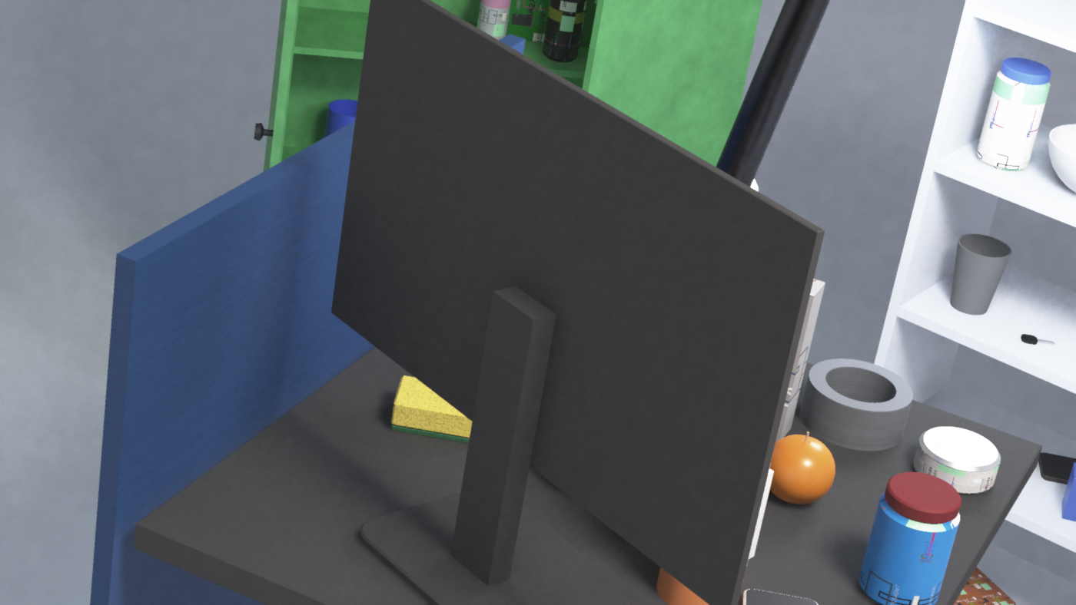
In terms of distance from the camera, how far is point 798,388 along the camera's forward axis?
2315 millimetres

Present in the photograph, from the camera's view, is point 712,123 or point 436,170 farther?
point 712,123

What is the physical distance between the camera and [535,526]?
2.081 meters

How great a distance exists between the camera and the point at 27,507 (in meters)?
3.366

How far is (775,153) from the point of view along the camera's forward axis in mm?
5095

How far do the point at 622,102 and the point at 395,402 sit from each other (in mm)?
1547

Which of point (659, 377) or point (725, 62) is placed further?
point (725, 62)

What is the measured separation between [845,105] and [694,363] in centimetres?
377.8

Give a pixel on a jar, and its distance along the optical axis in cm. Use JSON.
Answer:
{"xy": [911, 540], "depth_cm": 202.4}

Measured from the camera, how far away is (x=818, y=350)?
4.241m

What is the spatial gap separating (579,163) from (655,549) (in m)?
0.323

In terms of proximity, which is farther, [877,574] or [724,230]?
[877,574]

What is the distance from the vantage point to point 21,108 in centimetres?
467.5

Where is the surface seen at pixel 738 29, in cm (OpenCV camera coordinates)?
(34.0, -46.4, 378.4)

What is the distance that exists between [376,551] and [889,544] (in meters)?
0.467

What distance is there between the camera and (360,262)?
6.852 feet

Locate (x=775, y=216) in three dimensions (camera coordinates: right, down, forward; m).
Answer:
(0.177, -0.064, 1.657)

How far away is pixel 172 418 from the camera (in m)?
2.036
